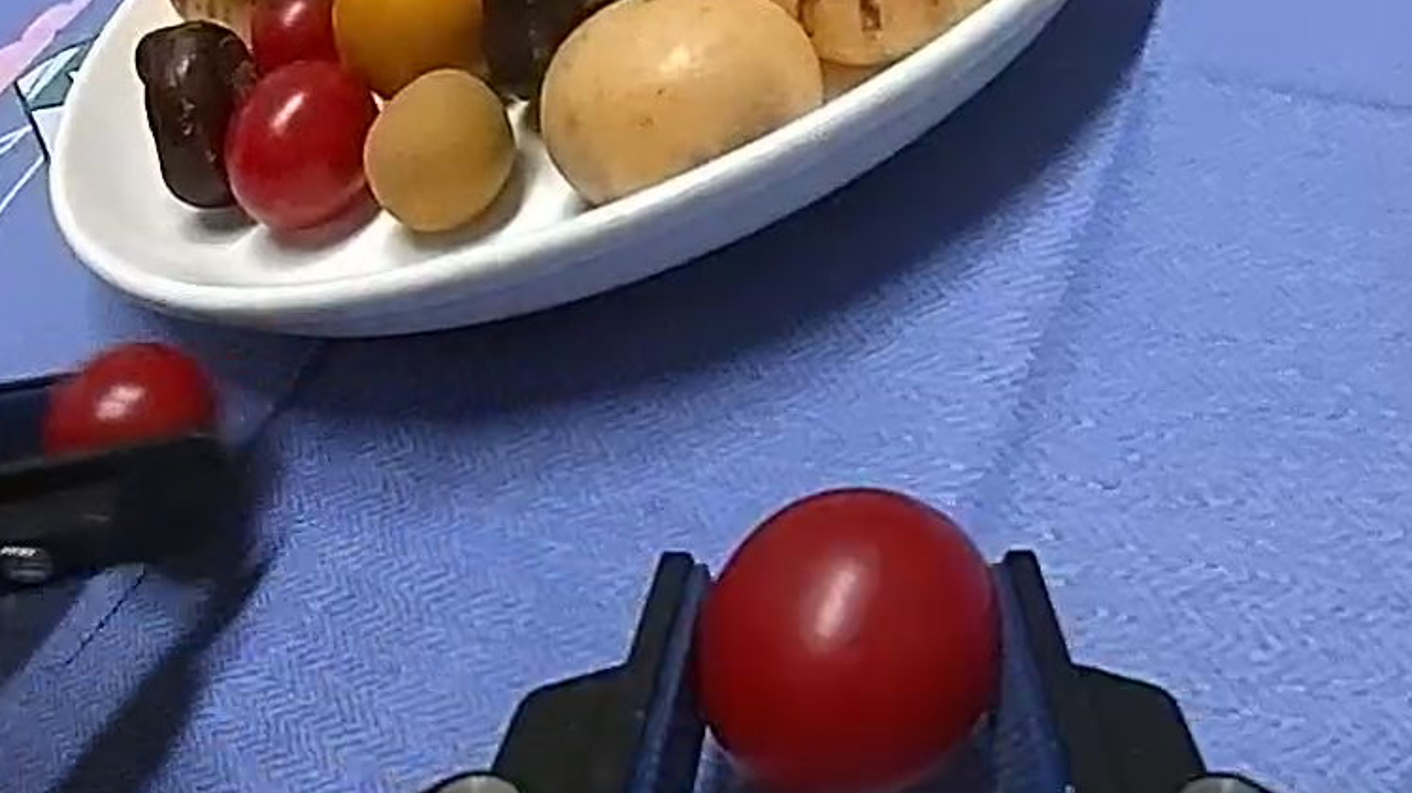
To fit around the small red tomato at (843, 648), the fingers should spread 3.0 cm.
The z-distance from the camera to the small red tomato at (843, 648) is 10.0 cm.
